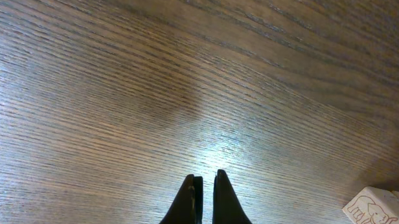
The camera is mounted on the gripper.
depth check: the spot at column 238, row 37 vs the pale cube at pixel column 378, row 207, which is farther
The pale cube at pixel column 378, row 207.
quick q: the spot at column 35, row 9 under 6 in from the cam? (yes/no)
Yes.
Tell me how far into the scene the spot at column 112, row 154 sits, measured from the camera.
Around 4.3 in.
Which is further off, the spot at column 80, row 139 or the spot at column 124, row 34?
The spot at column 80, row 139.
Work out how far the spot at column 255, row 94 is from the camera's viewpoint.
Around 4.2 in.
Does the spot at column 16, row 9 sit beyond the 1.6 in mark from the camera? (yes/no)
Yes.
